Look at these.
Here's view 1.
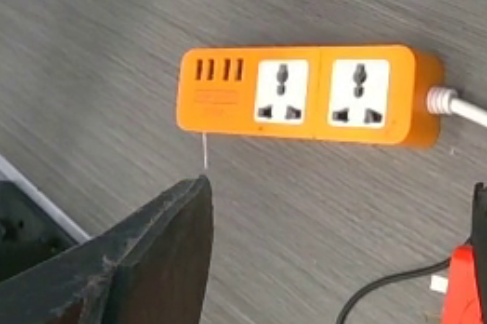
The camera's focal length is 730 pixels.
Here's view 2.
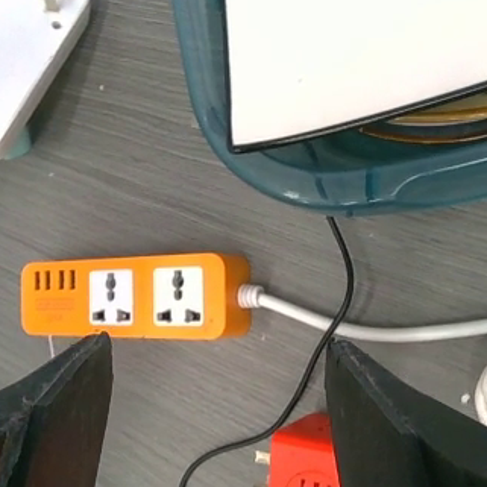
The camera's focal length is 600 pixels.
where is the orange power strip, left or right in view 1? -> right
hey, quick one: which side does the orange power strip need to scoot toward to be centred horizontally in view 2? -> right
